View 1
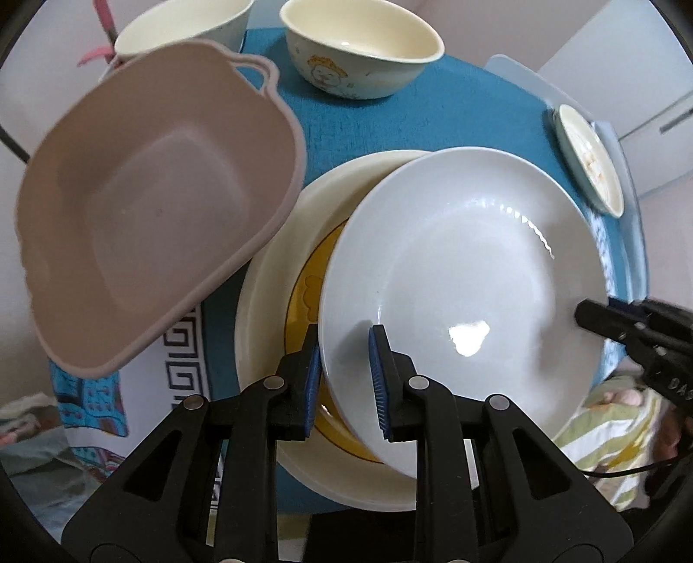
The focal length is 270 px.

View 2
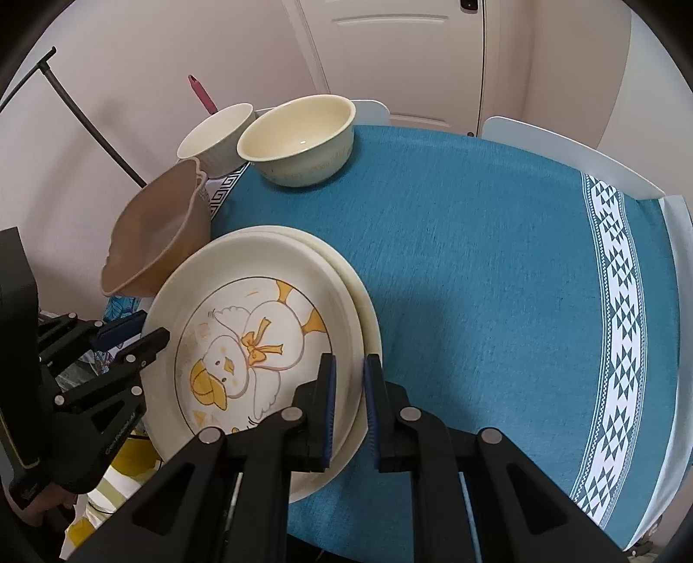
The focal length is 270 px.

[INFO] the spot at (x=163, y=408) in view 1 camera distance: 13.3 centimeters
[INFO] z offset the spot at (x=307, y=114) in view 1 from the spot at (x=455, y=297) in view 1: 6.0 centimeters
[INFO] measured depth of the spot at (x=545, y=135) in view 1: 31.2 centimeters
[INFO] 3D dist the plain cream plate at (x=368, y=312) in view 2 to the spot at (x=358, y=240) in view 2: 9.5 centimeters
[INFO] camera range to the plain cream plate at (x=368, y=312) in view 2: 13.5 centimeters
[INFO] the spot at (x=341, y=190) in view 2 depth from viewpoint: 24.1 centimeters
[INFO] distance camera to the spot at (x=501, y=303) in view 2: 17.0 centimeters
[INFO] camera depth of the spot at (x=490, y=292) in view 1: 15.1 centimeters
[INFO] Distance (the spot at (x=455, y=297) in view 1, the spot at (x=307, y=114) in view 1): 19.9 centimeters
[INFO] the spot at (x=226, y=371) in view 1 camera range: 15.1 centimeters
